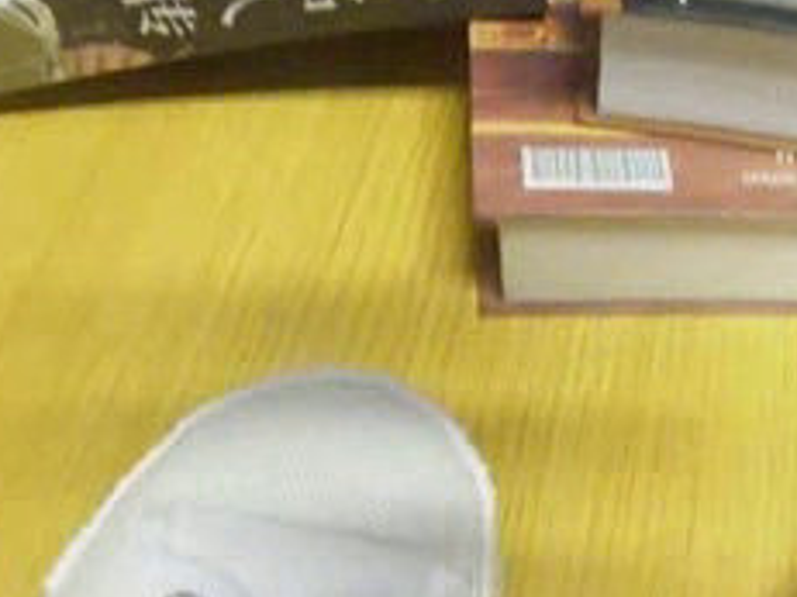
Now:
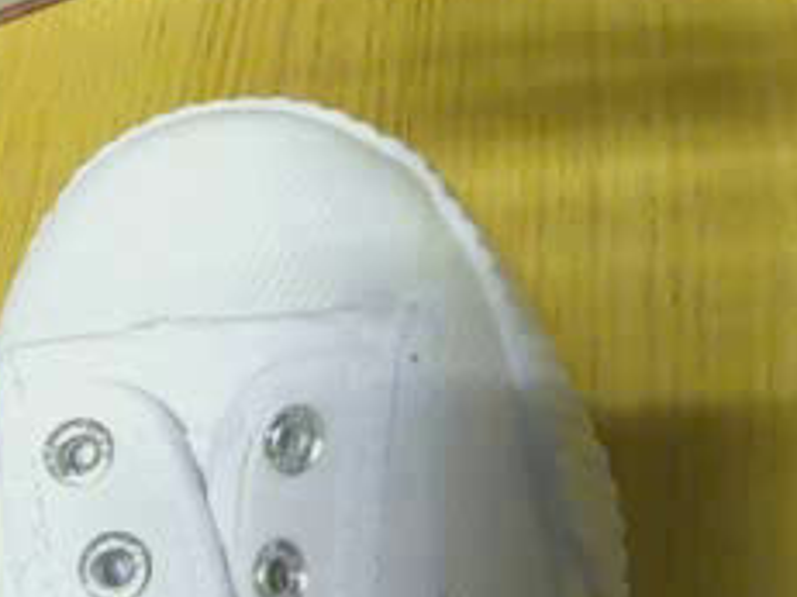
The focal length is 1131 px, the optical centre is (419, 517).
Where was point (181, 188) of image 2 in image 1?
out of view
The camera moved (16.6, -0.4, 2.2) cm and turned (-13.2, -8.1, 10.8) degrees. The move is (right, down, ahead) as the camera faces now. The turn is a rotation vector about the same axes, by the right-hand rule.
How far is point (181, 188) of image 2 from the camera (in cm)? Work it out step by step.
In image 1: out of view, so can't triangulate
Depth by eye ≈ 14.5 cm
